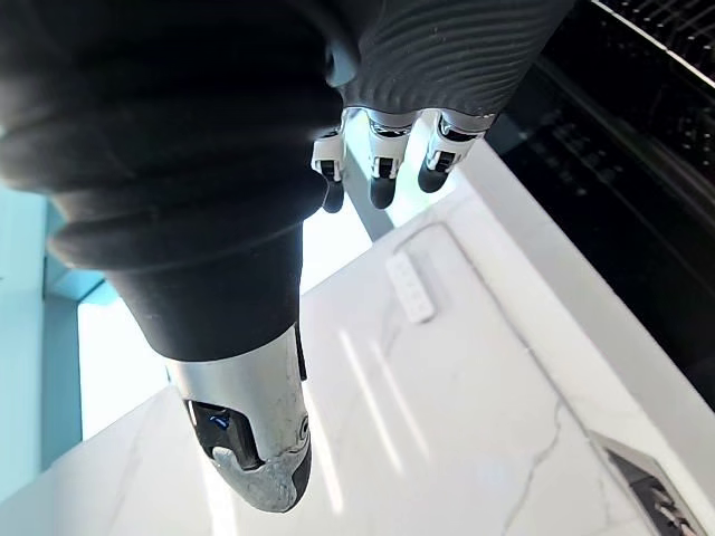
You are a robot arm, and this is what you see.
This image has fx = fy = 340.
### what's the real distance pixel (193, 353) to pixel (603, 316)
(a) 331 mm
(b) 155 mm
a

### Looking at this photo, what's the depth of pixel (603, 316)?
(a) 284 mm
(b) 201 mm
a

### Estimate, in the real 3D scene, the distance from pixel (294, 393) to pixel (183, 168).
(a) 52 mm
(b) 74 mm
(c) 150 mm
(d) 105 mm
a

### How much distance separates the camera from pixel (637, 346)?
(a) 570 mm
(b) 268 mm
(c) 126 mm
b

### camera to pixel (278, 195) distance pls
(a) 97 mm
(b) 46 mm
b

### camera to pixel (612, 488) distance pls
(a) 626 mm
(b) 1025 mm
a

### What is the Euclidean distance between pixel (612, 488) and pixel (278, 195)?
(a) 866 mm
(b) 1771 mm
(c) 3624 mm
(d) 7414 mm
a

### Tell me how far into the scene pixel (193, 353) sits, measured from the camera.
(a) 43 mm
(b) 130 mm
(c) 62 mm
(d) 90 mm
c

